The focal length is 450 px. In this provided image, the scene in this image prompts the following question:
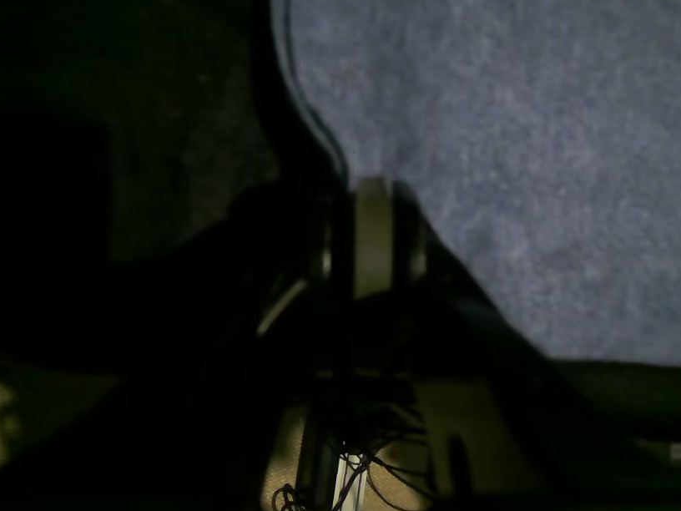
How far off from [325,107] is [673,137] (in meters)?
0.12

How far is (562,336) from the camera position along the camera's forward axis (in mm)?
128

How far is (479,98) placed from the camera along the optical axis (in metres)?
0.13

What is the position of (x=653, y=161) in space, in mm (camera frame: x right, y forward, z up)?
(104, 145, 31)

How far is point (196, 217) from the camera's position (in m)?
0.11

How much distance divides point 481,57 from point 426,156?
0.04 metres

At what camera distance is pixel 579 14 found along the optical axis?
0.14 meters

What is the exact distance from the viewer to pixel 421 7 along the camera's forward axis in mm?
124

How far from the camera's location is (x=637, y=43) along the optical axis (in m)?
0.14

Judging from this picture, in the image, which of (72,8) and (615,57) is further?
(615,57)

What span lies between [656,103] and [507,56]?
60mm

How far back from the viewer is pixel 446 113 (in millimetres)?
125

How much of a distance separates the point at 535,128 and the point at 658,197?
0.05 meters

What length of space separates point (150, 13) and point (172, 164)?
3.6 cm

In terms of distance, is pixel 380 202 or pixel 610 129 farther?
pixel 610 129

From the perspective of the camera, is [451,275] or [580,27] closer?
[451,275]

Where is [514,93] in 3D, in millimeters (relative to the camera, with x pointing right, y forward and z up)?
(52, 132, 48)

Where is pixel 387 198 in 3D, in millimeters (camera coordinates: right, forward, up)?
(10, 96, 12)

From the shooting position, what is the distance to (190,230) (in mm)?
107

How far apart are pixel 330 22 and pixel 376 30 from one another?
0.042ft

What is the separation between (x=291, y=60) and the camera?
0.11 metres
